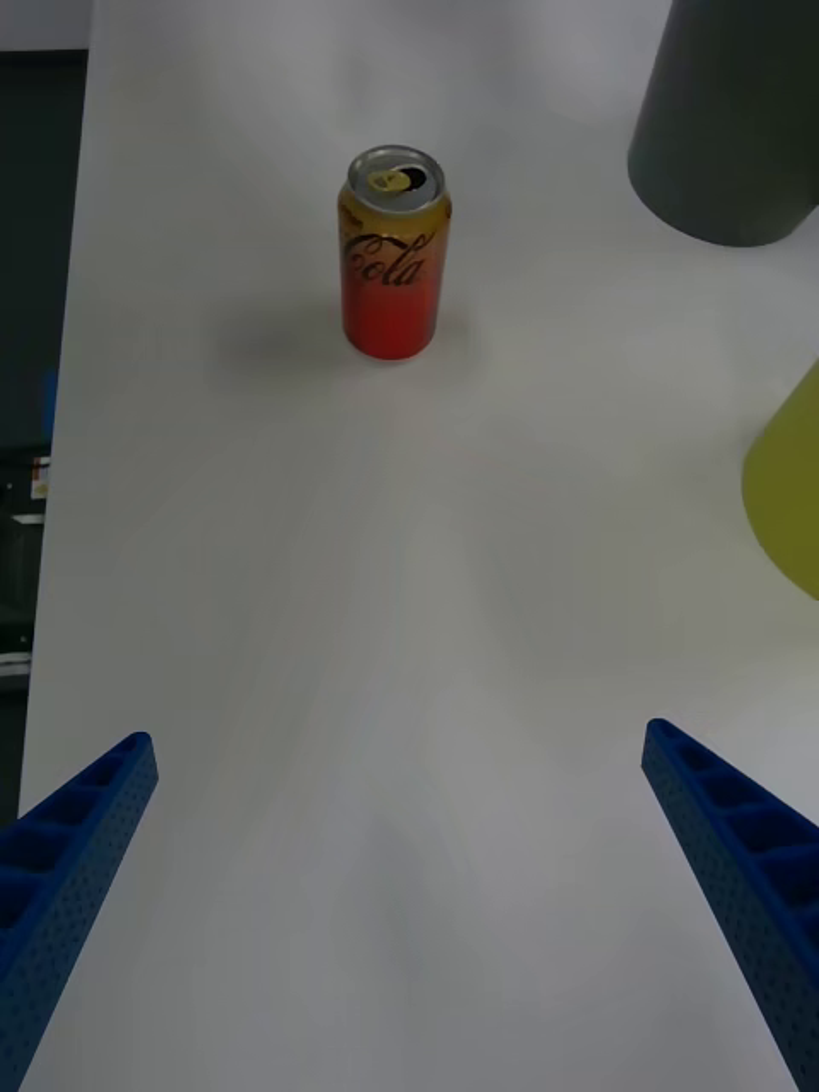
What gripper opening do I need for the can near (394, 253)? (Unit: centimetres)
About 6.2 cm.
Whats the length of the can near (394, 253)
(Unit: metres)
My estimate is 0.127 m.
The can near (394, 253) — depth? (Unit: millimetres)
Depth: 373 mm.
